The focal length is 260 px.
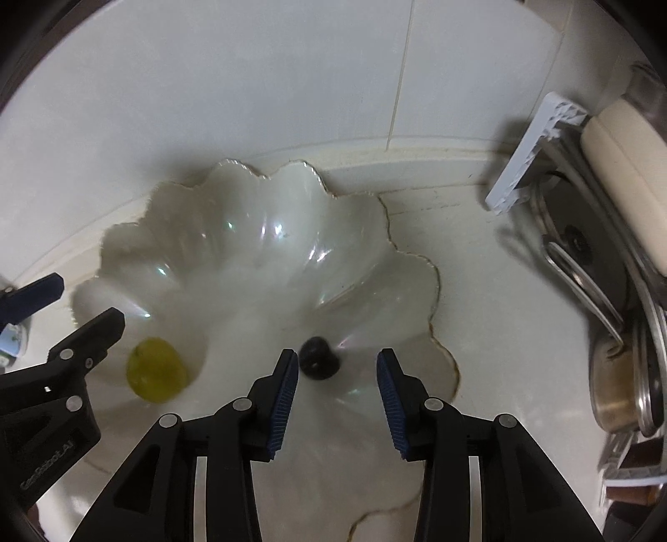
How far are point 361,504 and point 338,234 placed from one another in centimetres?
20.7

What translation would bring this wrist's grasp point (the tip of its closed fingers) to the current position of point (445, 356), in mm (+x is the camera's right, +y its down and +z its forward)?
(57, 1, -3)

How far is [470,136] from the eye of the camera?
22.2cm

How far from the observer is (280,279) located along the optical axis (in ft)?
0.675

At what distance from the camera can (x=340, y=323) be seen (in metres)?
0.184

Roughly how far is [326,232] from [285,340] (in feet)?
0.279

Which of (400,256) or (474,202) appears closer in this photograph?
(400,256)

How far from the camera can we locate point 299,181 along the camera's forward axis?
0.180 m

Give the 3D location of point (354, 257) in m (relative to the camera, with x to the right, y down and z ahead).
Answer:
(0.012, -0.020, 0.179)

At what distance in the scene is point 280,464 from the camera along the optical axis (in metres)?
0.147

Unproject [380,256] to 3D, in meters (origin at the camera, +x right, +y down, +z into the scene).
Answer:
(0.028, -0.020, 0.167)

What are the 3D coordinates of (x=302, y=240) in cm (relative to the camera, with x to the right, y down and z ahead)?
(-2.7, -3.6, 19.6)

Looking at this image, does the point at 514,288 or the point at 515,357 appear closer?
the point at 515,357

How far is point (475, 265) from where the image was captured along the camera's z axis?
0.757 feet

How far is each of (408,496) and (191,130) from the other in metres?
0.332

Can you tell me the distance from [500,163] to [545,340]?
21.9 cm

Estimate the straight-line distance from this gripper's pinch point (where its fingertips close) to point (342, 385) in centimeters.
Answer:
5.0

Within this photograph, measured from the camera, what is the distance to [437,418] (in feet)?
0.224

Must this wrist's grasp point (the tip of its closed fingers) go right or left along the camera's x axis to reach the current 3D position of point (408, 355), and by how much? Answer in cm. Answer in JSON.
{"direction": "right", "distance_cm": 4.1}

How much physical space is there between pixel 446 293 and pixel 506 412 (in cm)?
12.5

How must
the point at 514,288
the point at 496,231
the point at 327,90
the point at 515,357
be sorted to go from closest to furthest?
the point at 327,90 → the point at 515,357 → the point at 514,288 → the point at 496,231

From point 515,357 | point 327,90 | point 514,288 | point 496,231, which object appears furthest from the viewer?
point 496,231

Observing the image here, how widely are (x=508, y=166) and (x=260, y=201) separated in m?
0.232

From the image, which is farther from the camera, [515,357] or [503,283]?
[503,283]

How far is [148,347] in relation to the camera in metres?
0.148

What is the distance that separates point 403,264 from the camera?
0.511 feet

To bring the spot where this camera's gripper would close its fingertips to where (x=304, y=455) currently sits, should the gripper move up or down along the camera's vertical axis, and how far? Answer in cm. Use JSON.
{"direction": "down", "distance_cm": 8.0}
